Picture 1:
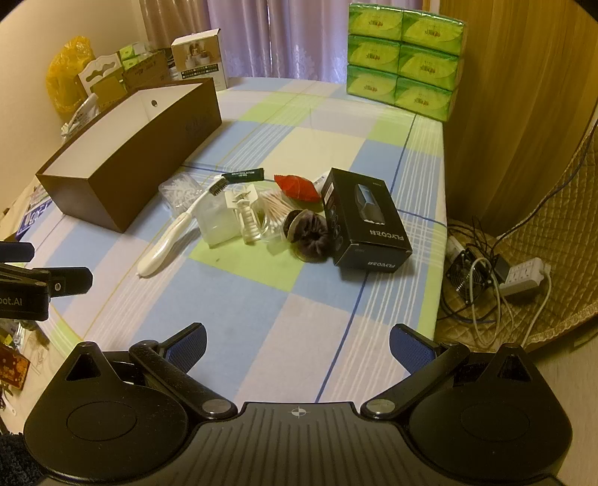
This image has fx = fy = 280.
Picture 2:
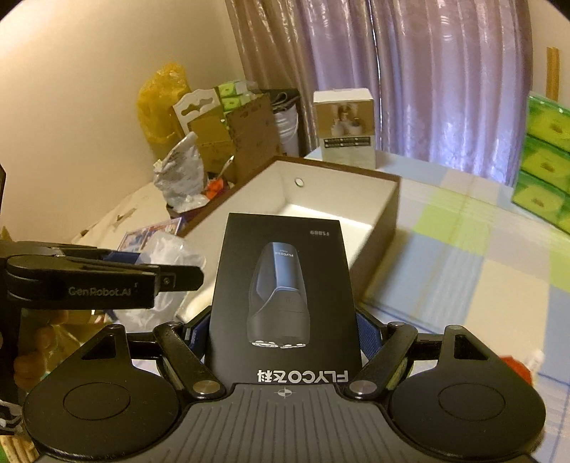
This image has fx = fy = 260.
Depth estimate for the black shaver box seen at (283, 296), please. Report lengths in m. Its depth is about 0.124 metres.
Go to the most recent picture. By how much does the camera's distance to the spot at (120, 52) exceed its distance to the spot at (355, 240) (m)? 0.588 metres.
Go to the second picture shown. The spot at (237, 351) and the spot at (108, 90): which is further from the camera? The spot at (108, 90).
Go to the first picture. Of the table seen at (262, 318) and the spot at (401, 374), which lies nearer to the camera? Should be the spot at (401, 374).
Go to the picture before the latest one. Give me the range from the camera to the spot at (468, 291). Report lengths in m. It's about 0.573 metres away.
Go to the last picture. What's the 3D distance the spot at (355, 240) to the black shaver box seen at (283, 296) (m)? Roughly 0.350 metres.
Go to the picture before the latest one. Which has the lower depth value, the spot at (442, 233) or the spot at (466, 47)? The spot at (442, 233) sits closer.
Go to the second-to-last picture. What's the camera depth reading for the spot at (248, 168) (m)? About 0.457 metres from the camera.
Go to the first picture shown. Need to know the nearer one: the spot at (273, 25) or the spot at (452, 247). the spot at (452, 247)
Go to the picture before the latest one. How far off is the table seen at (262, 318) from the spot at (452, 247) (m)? I get 0.569 metres.
